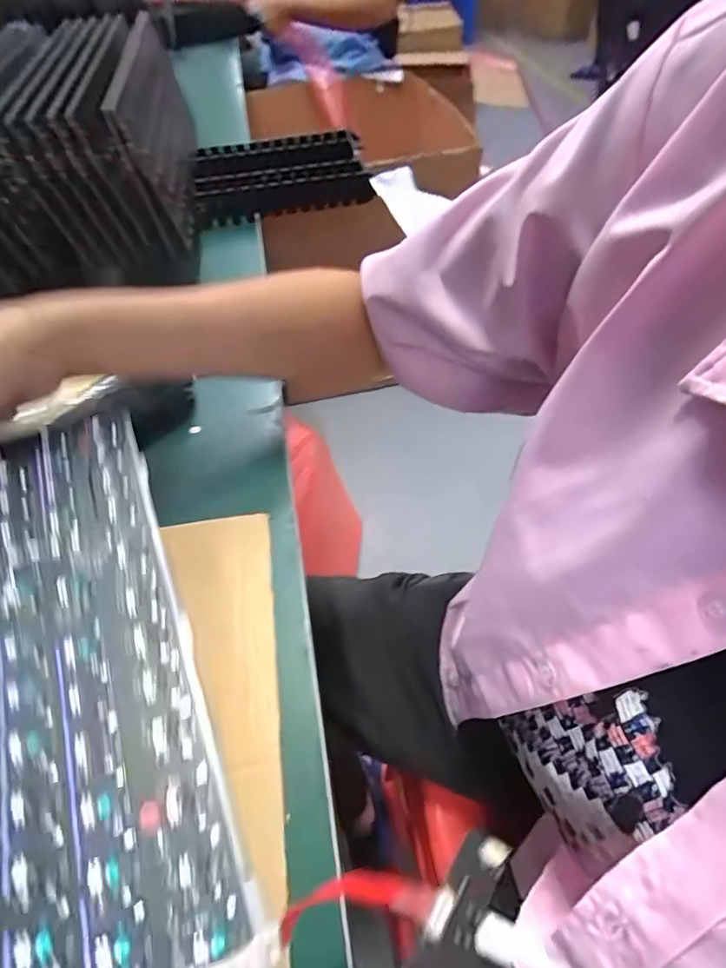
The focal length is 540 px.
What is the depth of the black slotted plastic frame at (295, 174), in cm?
61.3
